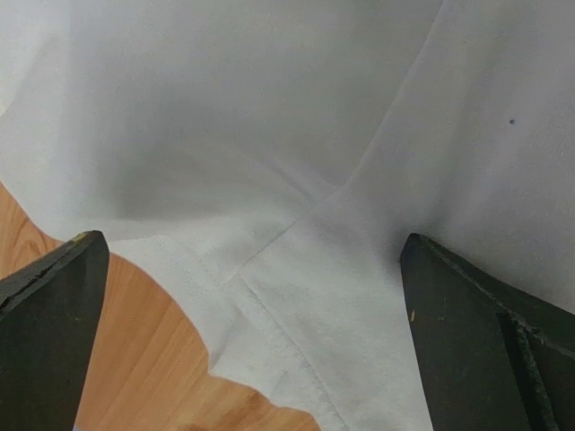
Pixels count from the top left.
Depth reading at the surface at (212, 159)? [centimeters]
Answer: approx. 17cm
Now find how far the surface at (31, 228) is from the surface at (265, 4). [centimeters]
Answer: approx. 17cm
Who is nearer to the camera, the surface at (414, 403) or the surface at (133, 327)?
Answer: the surface at (414, 403)
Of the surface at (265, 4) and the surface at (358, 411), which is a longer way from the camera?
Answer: the surface at (358, 411)
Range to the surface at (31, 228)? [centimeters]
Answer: approx. 26cm
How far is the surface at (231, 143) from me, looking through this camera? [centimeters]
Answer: approx. 16cm
